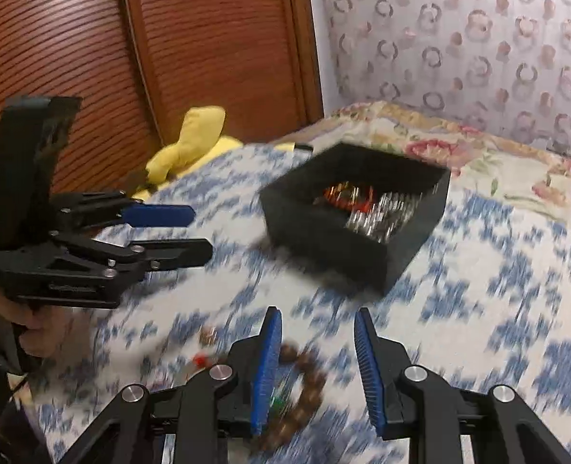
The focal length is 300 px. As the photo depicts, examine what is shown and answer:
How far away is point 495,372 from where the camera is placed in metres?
0.139

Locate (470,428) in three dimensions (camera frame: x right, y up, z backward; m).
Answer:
(0.049, -0.053, -0.055)

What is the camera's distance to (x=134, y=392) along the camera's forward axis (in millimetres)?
65

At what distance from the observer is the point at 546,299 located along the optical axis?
0.165 m

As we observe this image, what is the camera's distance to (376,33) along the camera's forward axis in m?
1.657

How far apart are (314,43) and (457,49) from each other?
1.009 m

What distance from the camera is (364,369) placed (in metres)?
0.087

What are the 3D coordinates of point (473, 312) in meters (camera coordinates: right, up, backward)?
(0.137, -0.059, -0.179)

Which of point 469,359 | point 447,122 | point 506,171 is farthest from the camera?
point 447,122

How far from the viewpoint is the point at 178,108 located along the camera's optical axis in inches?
33.78

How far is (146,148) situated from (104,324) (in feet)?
2.519

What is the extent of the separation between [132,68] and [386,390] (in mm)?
987

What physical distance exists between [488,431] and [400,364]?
0.036 metres

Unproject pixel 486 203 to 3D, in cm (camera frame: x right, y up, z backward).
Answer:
(22.2, 3.4, -27.2)

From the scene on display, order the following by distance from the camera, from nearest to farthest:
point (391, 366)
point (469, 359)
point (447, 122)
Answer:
point (391, 366) < point (469, 359) < point (447, 122)

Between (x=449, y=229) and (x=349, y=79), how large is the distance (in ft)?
7.068

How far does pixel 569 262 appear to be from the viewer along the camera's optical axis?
182mm

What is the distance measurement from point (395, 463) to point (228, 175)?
40.1cm

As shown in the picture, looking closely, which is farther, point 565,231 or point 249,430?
point 565,231

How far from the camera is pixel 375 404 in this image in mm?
68

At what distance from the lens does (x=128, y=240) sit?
345 mm

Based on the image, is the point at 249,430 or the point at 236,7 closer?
the point at 249,430

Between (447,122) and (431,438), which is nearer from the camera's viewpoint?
(431,438)
